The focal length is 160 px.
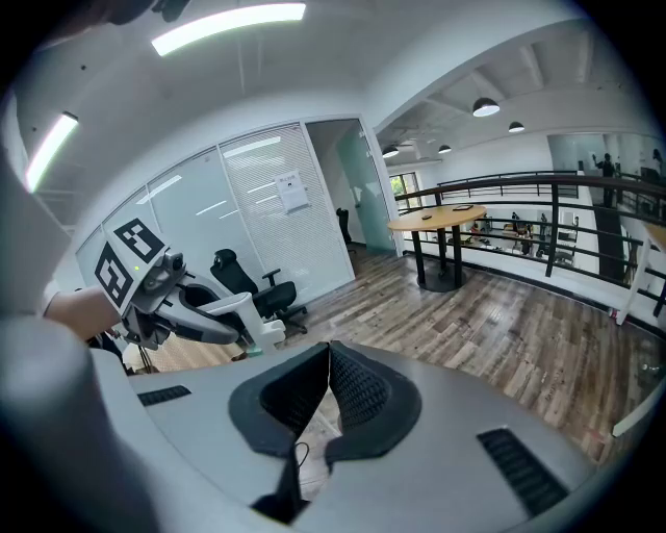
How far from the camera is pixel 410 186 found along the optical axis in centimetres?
601.8

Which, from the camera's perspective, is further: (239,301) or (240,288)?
(240,288)

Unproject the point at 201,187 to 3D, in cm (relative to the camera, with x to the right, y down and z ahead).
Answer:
(-155.0, -90.8, 144.3)

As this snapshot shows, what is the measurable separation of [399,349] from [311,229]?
1.615 meters

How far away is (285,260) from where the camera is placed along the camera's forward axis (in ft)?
6.334

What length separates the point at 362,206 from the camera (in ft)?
9.182

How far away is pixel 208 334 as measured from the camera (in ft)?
0.470

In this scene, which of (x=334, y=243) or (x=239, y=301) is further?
(x=334, y=243)

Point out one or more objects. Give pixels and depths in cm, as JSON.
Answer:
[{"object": "dustpan", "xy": [250, 309], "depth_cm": 17.6}]

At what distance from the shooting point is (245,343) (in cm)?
154.9

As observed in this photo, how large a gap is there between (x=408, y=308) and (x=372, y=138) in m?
2.383

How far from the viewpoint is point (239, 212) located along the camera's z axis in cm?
165.8

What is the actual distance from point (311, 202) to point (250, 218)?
77.6 centimetres

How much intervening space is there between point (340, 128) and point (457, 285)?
2.794m

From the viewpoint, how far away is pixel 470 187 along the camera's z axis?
124.5 centimetres

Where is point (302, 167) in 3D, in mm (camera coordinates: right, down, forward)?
(-372, -1227, 1786)

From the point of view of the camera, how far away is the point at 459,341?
0.851 m

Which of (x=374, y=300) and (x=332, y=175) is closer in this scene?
(x=374, y=300)
